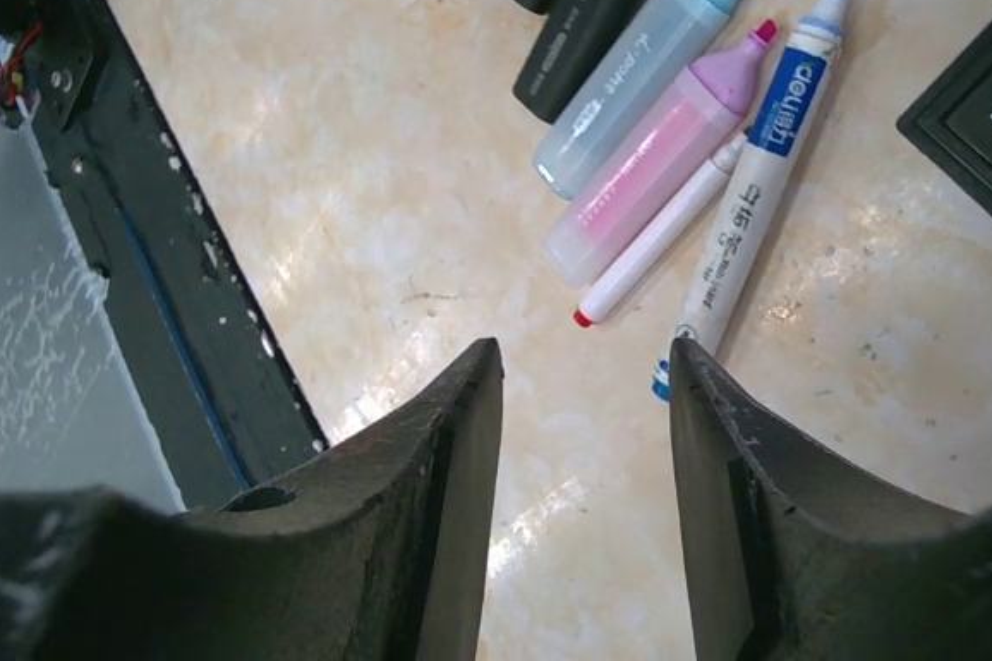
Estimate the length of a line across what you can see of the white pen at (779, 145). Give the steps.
Physical size: about 1.5 cm
Edge pixels: (748, 132), (799, 154)
Size in pixels = sqrt((799 - 748)^2 + (154 - 132)^2) = 56 px
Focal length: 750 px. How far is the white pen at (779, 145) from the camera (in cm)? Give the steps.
Distance = focal length * physical size / size in pixels = 750 * 1.5 / 56 = 20.1 cm
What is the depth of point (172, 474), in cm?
40.1
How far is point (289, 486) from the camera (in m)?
0.08
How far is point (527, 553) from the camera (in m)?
0.28
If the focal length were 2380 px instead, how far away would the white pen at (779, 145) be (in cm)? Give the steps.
Distance = focal length * physical size / size in pixels = 2380 * 1.5 / 56 = 63.8 cm
